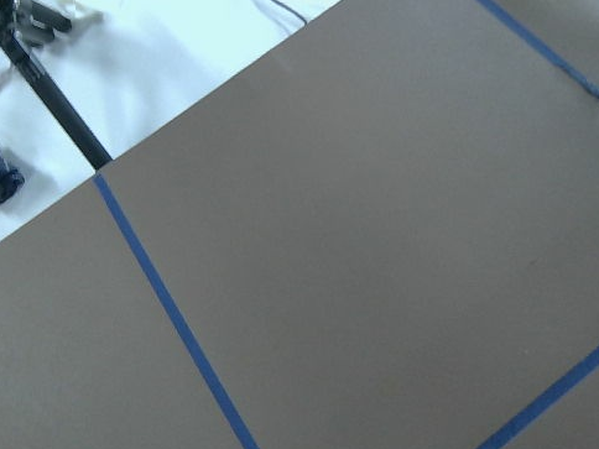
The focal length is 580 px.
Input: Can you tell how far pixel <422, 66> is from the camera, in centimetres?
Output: Approximately 54.2 cm
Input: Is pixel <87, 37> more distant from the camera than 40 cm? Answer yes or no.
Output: Yes
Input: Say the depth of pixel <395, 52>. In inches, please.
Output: Approximately 21.8 in
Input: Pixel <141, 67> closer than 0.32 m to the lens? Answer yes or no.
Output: No
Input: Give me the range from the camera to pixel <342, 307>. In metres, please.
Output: Approximately 0.479 m
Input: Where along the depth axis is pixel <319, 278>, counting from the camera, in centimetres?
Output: Approximately 49.2 cm
